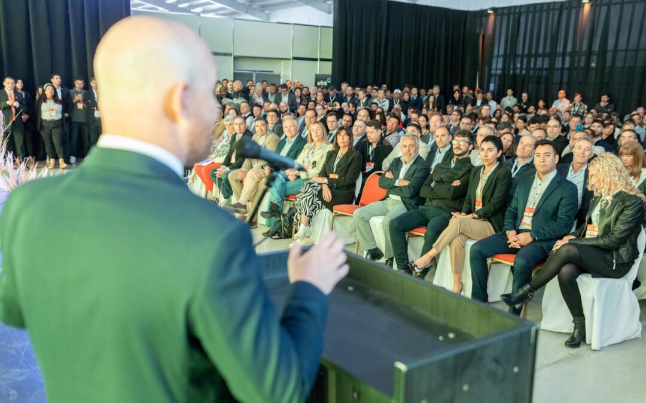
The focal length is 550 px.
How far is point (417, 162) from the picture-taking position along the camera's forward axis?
14.9 feet

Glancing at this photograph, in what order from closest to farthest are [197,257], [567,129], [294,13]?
[197,257], [567,129], [294,13]

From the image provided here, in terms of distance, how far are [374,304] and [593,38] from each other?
45.1 feet

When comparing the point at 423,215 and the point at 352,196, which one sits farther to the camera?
the point at 352,196

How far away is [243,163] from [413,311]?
17.3ft

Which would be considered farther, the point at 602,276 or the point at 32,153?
the point at 32,153

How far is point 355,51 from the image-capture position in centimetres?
1414

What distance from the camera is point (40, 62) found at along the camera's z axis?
9766 mm

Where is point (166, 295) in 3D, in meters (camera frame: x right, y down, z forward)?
(-0.19, 0.11, 0.65)

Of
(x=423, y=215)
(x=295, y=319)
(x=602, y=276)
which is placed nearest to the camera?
(x=295, y=319)

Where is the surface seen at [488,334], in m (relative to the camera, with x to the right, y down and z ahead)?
(0.34, 0.27, 1.14)

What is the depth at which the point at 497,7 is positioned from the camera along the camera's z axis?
15.0 meters

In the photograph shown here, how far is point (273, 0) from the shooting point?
1822 centimetres

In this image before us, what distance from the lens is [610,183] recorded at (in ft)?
10.1

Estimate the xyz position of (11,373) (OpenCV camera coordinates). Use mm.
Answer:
(-1172, 648, 2074)

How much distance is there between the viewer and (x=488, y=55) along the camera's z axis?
1536 cm

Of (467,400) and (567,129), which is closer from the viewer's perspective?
(467,400)

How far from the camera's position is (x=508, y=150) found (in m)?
5.79

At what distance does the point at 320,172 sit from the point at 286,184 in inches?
17.7

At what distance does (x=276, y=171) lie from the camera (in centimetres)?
108

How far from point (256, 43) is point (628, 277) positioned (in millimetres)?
12794

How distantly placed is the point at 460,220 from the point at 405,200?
76cm

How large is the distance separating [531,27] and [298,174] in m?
11.0
